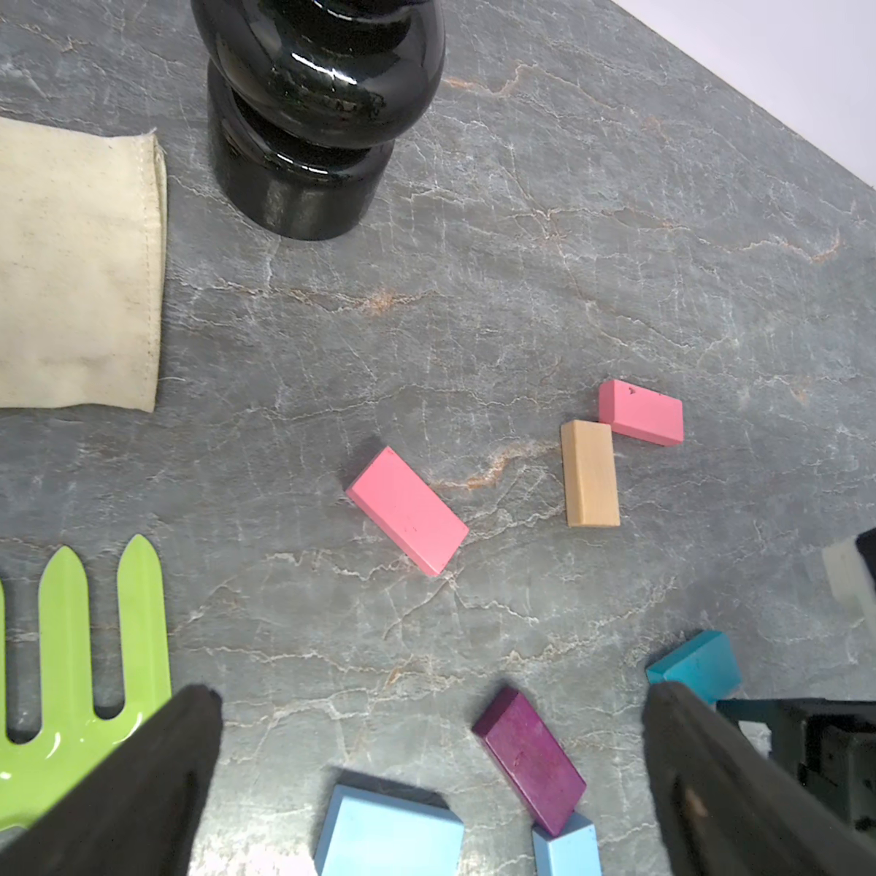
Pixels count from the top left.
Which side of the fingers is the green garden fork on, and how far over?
0.146 meters to the left
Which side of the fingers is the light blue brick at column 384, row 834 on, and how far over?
0.015 meters to the left
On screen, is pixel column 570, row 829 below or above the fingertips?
below
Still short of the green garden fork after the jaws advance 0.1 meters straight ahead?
no
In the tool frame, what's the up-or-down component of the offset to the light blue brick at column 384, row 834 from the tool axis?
0.150 meters down
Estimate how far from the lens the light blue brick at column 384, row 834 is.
approximately 0.209 meters
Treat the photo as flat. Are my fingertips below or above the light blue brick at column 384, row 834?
above
